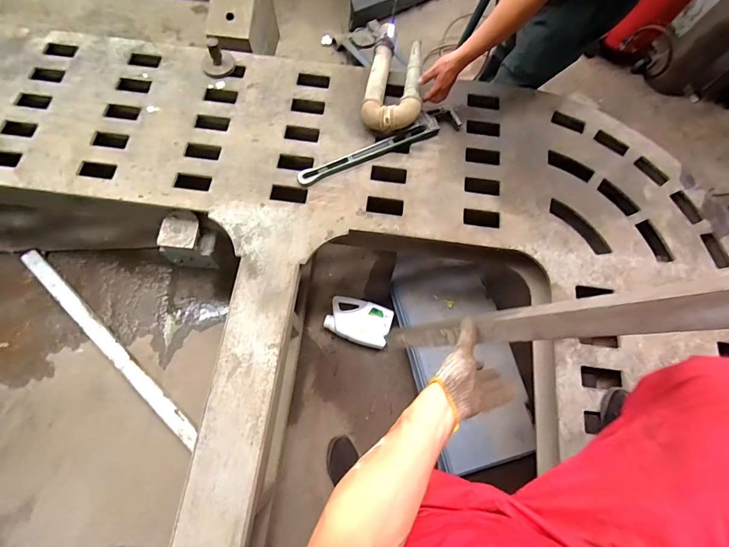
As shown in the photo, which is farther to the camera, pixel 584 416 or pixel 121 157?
pixel 121 157

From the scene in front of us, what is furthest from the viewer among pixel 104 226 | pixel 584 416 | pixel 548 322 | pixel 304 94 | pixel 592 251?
pixel 104 226

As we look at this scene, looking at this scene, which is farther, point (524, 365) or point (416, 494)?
point (524, 365)

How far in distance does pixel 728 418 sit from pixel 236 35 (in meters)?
1.615

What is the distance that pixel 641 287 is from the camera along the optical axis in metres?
1.012

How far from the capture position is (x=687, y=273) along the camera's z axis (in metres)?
1.045

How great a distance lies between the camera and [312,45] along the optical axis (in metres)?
1.932

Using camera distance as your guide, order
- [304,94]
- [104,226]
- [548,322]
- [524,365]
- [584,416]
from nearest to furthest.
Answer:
[548,322] < [584,416] < [304,94] < [524,365] < [104,226]

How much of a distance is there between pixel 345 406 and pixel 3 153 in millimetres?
1353

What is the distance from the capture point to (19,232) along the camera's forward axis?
1.424 metres

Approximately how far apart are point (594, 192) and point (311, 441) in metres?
1.258

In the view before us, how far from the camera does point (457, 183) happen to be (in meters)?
1.105

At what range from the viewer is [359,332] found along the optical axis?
4.740 feet

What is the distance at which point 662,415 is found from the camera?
486 mm

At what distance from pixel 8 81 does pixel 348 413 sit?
157.8 centimetres

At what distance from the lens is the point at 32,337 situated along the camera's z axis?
52.49 inches

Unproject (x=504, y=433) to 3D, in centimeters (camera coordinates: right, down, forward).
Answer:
(48.7, 55.4, 128.0)

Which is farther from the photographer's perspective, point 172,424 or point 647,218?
point 172,424

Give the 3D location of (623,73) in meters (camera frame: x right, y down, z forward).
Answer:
(1.539, -1.188, 2.189)

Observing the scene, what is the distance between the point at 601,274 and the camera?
3.417 feet

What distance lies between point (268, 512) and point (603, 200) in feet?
4.738

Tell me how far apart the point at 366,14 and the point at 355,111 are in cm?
107.6

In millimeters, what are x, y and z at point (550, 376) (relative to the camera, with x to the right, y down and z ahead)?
(480, 266, 954)
